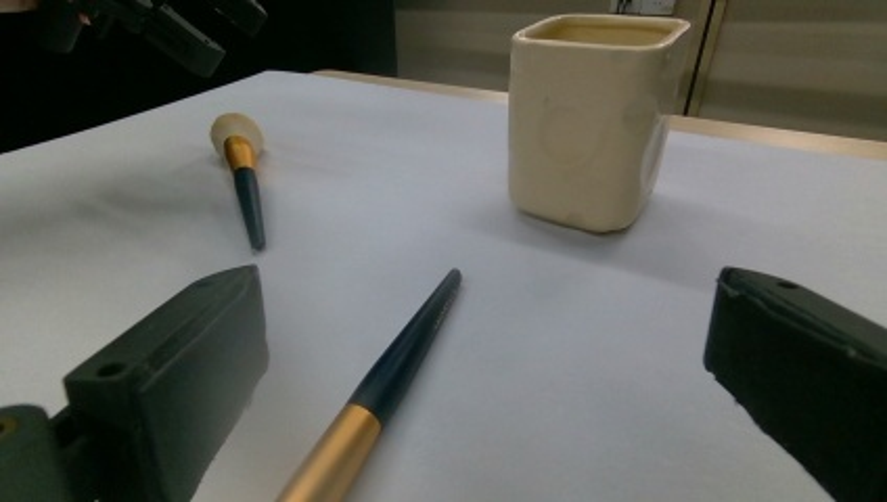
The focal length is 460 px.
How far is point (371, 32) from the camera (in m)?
1.343
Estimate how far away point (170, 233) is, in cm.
31.1
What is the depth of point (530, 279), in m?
0.248
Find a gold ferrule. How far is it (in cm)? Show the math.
Pixel: (325, 475)
Endpoints: (315, 449), (354, 478)
Size in the image = sqrt((354 - 315)^2 + (478 - 449)^2) = 49 px
Actual size ≈ 1.6 cm
Depth = focal length * actual size / size in the image = 460 * 1.6 / 49 = 15.0 cm
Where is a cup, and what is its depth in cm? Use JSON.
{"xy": [595, 63], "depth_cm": 22.0}
